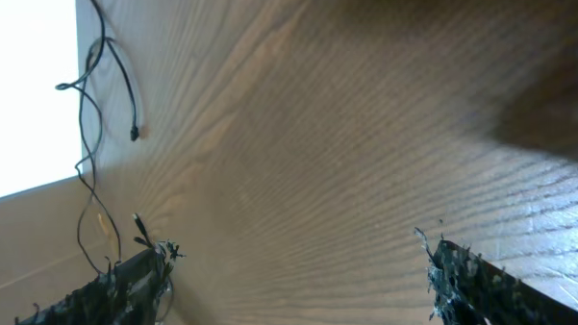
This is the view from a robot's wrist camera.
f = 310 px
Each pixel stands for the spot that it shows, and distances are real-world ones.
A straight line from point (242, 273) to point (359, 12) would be 272 millimeters long.
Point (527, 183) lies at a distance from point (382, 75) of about 73 millimeters.
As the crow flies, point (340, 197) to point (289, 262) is 94 millimeters.
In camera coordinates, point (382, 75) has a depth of 146 millimeters.
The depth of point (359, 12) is 145 millimeters.
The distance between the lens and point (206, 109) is 275 millimeters.
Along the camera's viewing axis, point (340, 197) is 190 millimeters out.
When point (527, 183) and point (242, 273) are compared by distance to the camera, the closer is point (527, 183).
